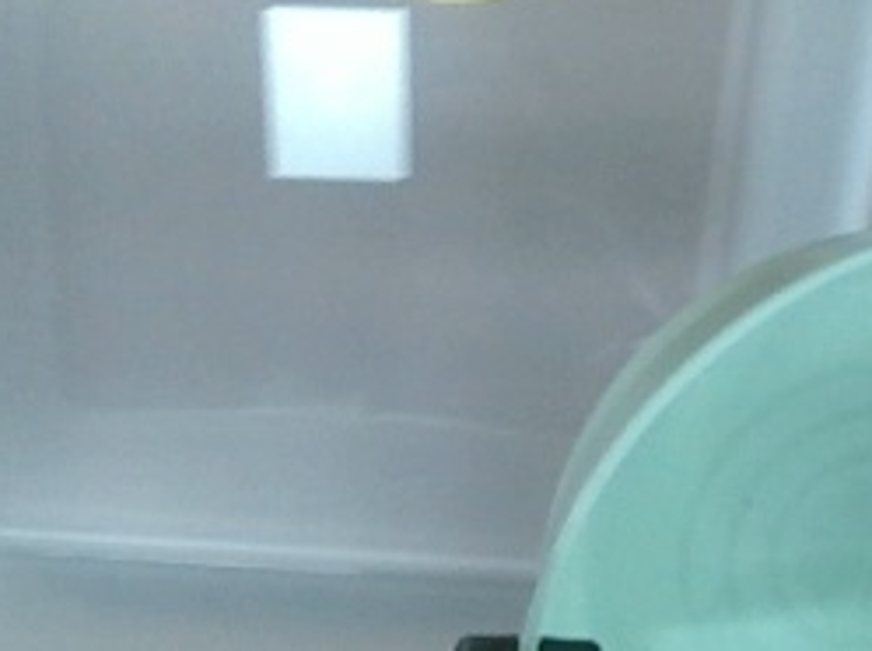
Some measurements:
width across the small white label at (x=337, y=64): 3.7 cm
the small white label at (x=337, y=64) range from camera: 35.3 cm
